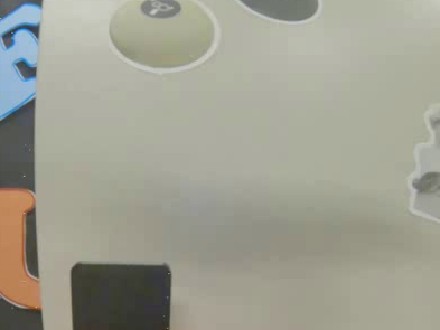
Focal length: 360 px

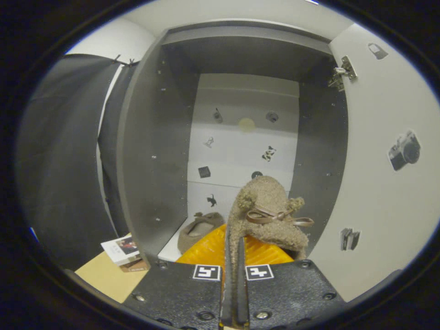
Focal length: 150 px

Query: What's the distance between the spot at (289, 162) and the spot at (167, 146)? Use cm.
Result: About 35.8 cm
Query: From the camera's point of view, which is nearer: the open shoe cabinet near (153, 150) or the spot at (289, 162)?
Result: The open shoe cabinet near (153, 150)
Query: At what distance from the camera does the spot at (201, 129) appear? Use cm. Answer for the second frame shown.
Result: About 45.4 cm
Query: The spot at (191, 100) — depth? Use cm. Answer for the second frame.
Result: About 41.5 cm
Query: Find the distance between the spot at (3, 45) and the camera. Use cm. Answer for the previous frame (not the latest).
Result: About 78.3 cm
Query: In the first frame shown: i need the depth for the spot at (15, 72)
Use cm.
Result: About 77.3 cm
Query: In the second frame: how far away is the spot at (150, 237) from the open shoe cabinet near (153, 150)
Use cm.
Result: About 21.9 cm
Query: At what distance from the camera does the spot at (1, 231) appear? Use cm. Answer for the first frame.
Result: About 71.5 cm
